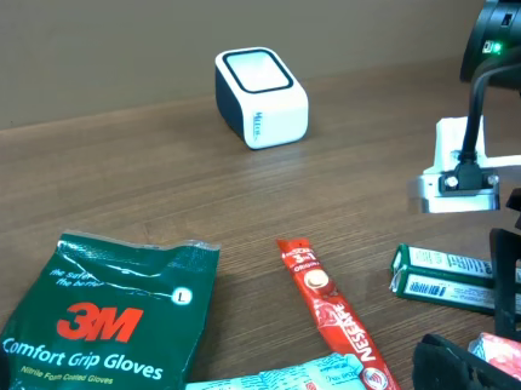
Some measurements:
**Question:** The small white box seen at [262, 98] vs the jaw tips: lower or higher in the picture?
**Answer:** higher

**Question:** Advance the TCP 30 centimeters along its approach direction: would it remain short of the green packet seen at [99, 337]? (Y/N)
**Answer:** N

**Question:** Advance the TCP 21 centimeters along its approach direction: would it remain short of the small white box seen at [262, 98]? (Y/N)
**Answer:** Y

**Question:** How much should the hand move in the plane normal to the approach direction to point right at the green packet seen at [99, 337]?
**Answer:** 7.3 centimeters to the left, then 10.8 centimeters down

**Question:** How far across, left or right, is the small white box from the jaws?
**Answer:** 5.7 centimeters to the right

